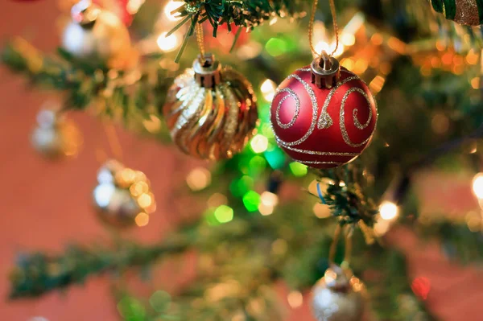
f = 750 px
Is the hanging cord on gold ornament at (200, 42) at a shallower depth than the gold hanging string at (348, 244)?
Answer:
yep
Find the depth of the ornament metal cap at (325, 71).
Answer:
approx. 15.7 inches
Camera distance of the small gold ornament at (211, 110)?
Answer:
approx. 17.5 inches
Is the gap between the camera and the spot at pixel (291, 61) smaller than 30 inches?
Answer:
yep
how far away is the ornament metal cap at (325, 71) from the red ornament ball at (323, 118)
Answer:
approx. 1.0 inches
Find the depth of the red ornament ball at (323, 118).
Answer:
approx. 15.7 inches
